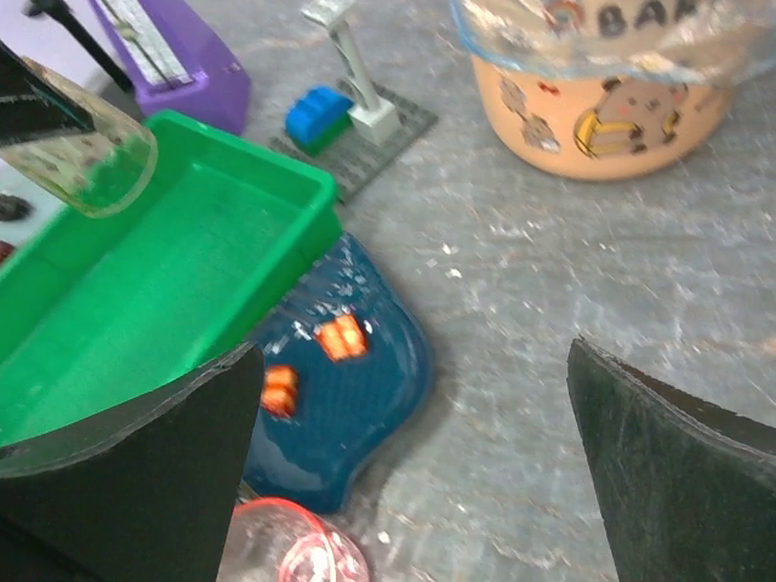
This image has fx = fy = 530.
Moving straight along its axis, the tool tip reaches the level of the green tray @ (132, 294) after 9.1 inches.
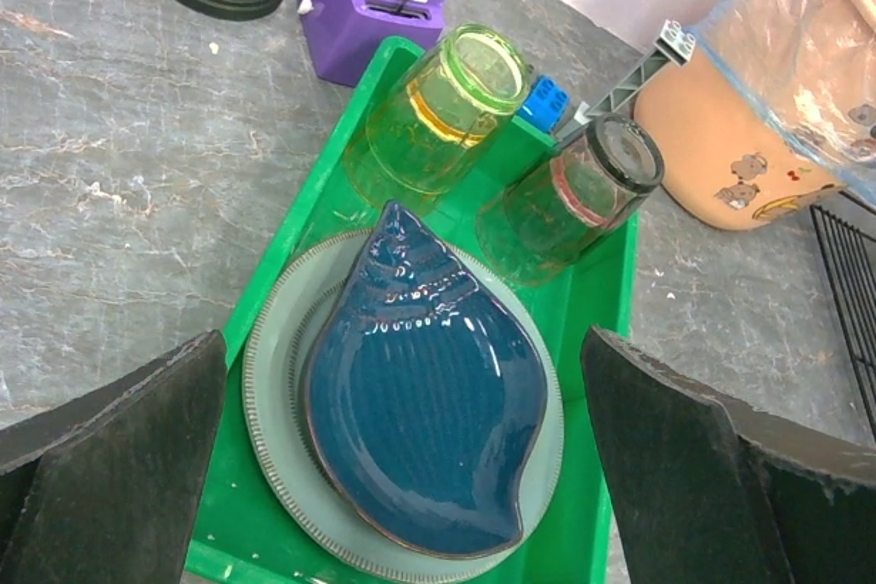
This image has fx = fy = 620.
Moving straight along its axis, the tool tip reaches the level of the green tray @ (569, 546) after 1.0 inches.
